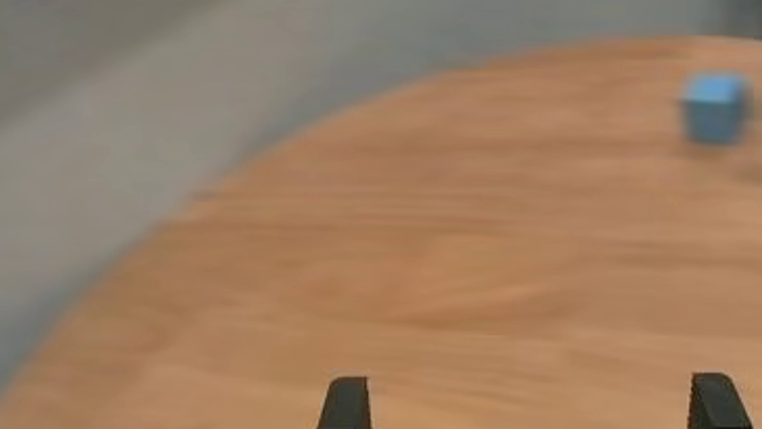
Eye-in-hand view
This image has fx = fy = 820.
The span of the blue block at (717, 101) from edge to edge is 3.7 centimetres.
